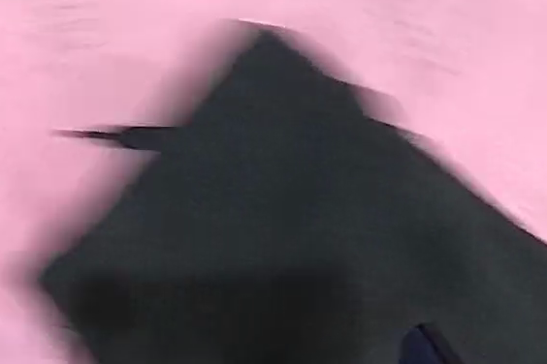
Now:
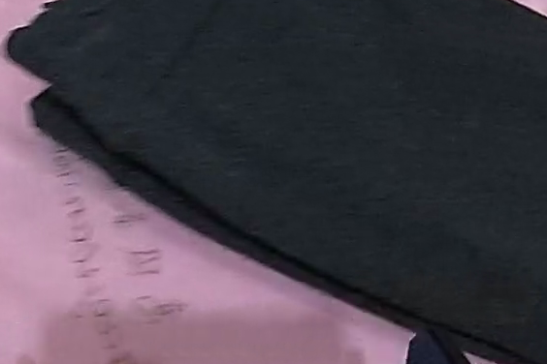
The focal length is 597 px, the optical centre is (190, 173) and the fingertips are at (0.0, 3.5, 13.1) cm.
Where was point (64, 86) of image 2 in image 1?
[80, 316]
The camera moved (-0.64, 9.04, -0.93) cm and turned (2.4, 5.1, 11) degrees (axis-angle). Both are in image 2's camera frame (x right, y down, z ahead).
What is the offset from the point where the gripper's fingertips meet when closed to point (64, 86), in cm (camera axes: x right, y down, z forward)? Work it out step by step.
Same point in image 1: (80, 316)
Lens distortion: small
Without the rotation = (80, 316) rotated by (-2.4, -5.1, -11) degrees = (56, 370)
Disparity in y = 370 - 86 = 284 px
Pixels from centre = 370 - 173 = 197 px
Depth = (focal length * move down - pixels from centre * move ahead) / disparity = (597 * 9.04 - 197 * (-0.93)) / 284 = (5396.88 - (-183.21)) / 284 = 5580.09 / 284 = 19.6 cm
Right of the camera = (x - centre x) * depth / focal length = (64 - 190) * 19.6 / 597 = -4.1 cm
Down from the camera = (y - centre y) * depth / focal length = (86 - 173) * 19.6 / 597 = -2.9 cm
From the fingertips = (right, down, depth) - fingertips = (-4.1, -2.9, 19.6) - (0.0, 3.5, 13.1) = (-4.1, -6.4, 6.5) cm
Would closing now pinch that exact spot? no
